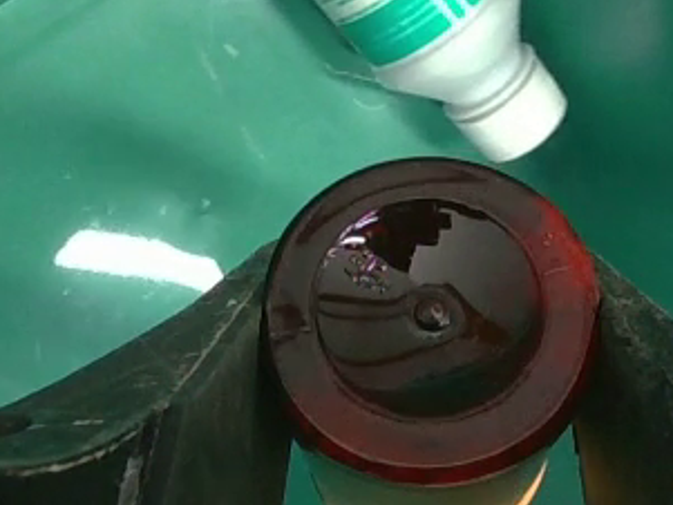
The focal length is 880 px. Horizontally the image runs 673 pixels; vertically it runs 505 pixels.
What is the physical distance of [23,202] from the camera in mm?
230

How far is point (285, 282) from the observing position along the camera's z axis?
116 millimetres

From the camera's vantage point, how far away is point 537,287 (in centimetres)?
11.2

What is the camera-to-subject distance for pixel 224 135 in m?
0.240

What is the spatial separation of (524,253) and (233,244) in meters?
0.146

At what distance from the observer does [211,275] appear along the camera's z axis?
25.1 cm

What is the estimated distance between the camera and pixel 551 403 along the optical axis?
0.344 ft

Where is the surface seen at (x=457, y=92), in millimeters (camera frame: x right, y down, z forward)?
(31, -41, 220)

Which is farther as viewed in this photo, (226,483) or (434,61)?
(434,61)

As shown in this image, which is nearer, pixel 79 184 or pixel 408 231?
pixel 408 231

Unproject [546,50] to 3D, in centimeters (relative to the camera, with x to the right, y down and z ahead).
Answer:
(5.9, -5.7, 24.0)

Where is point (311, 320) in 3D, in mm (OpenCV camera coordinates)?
(-3, 8, 113)

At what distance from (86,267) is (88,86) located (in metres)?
0.047

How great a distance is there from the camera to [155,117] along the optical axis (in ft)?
0.766

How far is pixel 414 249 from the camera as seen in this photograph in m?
0.115

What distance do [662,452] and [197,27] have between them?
0.593ft

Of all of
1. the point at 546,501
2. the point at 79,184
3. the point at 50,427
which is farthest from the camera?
the point at 79,184

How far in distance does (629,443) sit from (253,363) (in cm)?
4.6

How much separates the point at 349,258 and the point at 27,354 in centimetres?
15.1

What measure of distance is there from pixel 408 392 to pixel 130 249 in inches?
5.85

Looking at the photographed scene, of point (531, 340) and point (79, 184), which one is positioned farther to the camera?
point (79, 184)

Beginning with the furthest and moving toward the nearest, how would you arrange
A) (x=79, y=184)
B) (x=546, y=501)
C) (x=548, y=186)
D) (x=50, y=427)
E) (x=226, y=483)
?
(x=548, y=186), (x=79, y=184), (x=546, y=501), (x=226, y=483), (x=50, y=427)

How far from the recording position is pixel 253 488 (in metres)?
0.114
